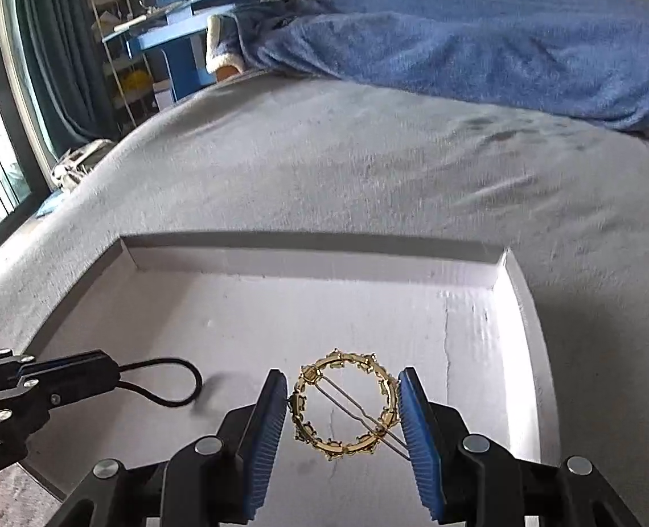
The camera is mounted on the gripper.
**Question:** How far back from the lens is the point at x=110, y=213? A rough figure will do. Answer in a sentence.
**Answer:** The camera depth at the point at x=110, y=213 is 37 centimeters.

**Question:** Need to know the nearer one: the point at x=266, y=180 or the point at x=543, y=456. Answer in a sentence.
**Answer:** Of the point at x=266, y=180 and the point at x=543, y=456, the lower depth value goes to the point at x=543, y=456.

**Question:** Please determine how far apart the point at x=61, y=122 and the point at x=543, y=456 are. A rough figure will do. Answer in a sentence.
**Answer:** A straight line from the point at x=61, y=122 to the point at x=543, y=456 would be 207 centimeters long.

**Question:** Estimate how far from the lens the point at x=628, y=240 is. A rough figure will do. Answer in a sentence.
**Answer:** Relative to the camera, the point at x=628, y=240 sits at a depth of 24 centimeters.

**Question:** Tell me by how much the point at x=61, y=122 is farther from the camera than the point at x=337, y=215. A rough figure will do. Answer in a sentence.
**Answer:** The additional distance from the camera to the point at x=61, y=122, beyond the point at x=337, y=215, is 102 centimeters.

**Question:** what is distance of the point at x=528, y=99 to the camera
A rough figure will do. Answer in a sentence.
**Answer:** Measured from the camera, the point at x=528, y=99 is 60 centimeters away.

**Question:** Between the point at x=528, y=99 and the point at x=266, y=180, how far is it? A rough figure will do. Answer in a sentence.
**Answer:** Taking depth into account, the point at x=266, y=180 and the point at x=528, y=99 are 61 centimeters apart.

